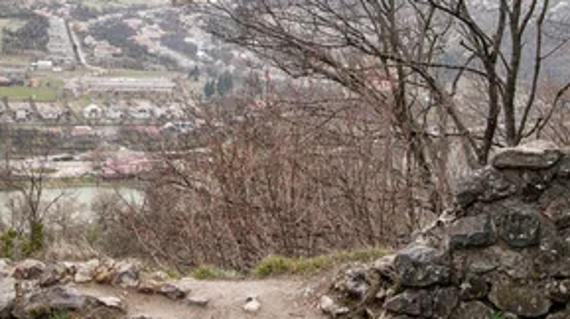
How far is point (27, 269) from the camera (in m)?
6.828
